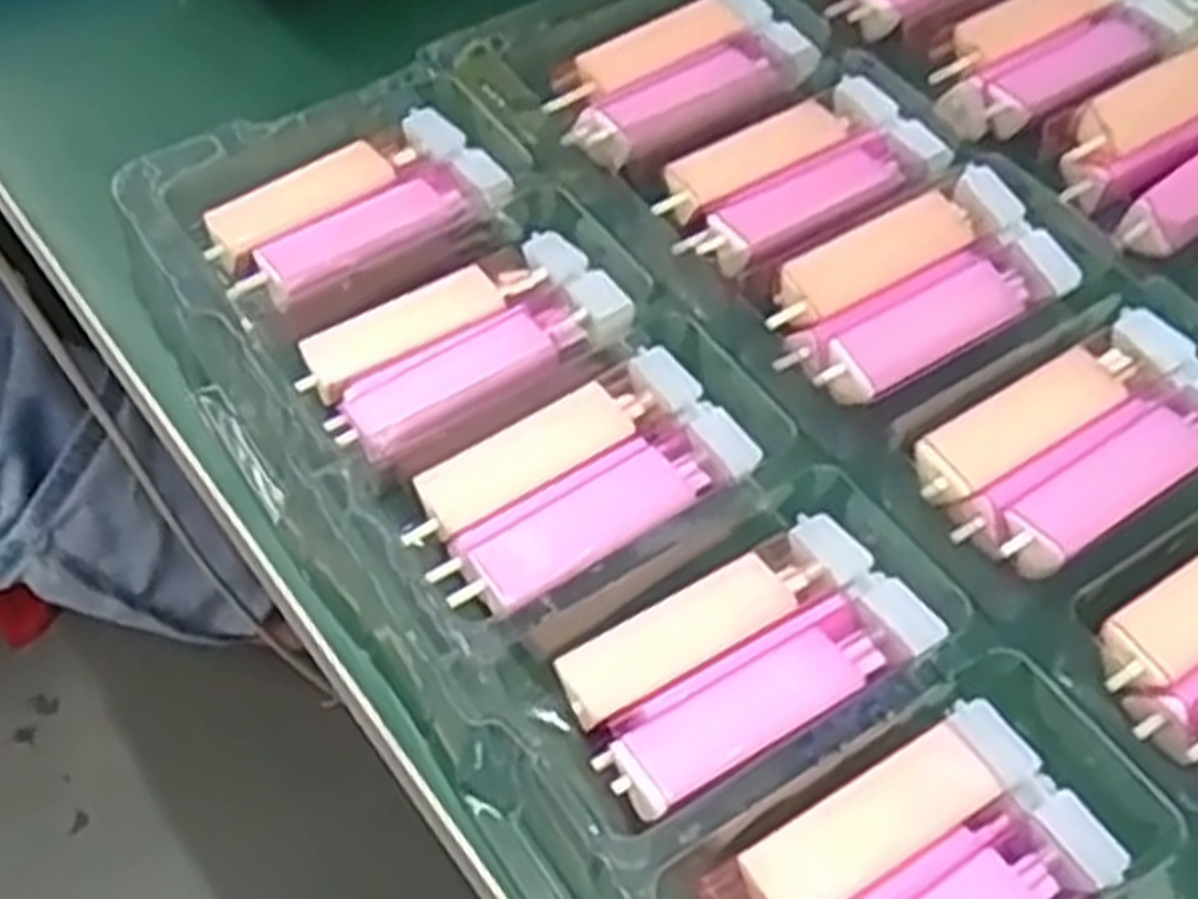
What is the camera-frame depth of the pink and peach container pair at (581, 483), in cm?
28.1
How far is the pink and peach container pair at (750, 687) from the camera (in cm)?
25.5
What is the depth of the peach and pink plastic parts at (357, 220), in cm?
32.8
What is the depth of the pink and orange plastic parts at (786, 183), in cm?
33.5
